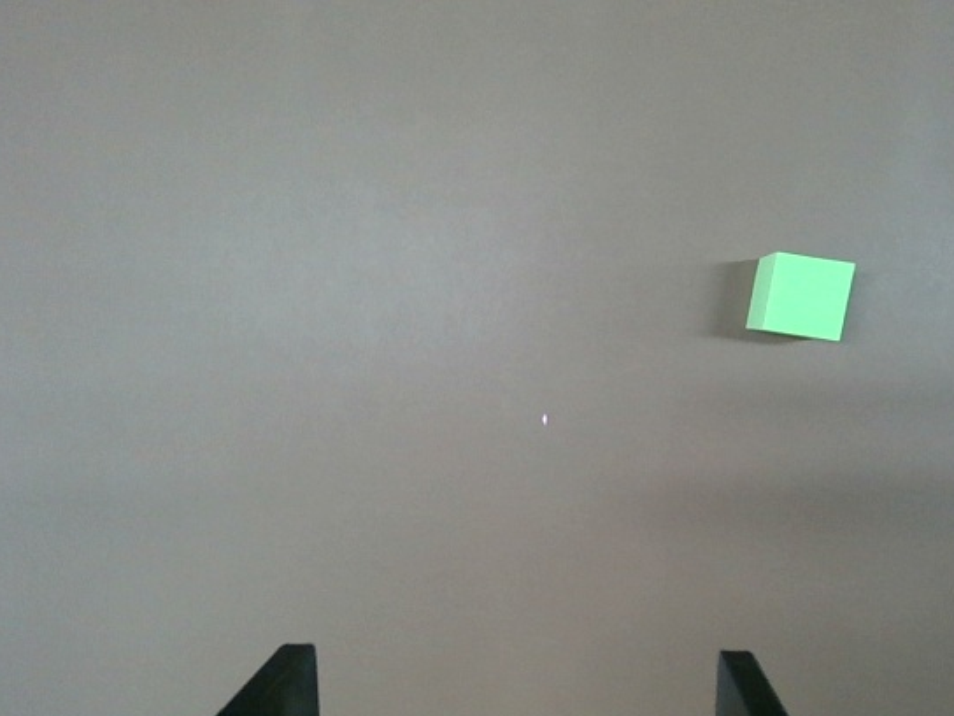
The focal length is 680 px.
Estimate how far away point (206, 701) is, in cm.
66.1
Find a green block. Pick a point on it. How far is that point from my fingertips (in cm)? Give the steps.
Where the fingertips would meet: at (518, 684), depth ≈ 16.4 cm
Green block: at (798, 297), depth ≈ 52.5 cm
Ahead = object depth − fingertip depth = 52.5 − 16.4 = 36.1 cm
Right of the fingertips ≈ 19.4 cm
Down from the fingertips ≈ -16.2 cm
Distance = √(ahead² + right² + down²) = √(36.1² + 19.4² + (-16.2)²) = 44.1 cm
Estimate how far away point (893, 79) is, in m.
0.559
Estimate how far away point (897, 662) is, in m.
0.625
